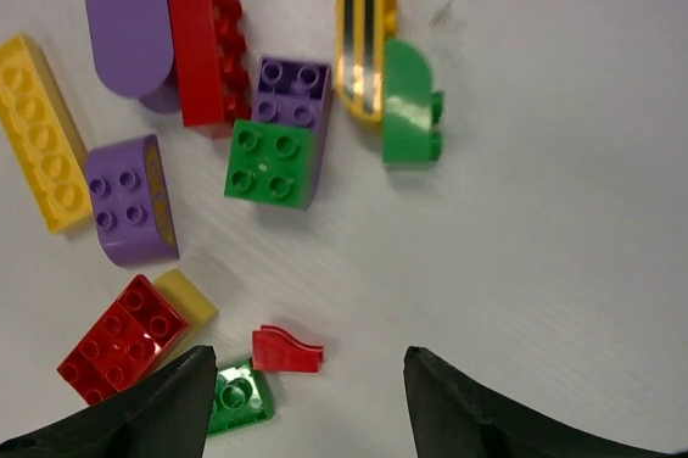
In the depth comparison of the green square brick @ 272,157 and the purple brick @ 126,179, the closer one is the green square brick.
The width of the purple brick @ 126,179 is 3.5cm.
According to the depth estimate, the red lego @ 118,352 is 21.2cm from the camera.
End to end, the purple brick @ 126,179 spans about 5.7cm.
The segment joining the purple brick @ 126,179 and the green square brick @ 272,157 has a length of 7.8cm.
